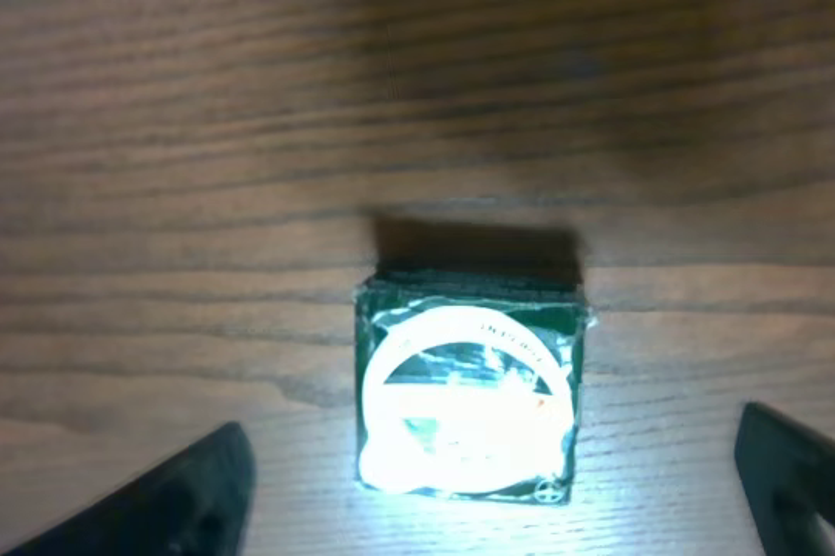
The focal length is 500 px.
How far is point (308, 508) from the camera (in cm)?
17.5
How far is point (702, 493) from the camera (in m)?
0.165
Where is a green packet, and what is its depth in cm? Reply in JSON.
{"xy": [466, 337], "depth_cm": 13.2}
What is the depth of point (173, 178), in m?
0.153
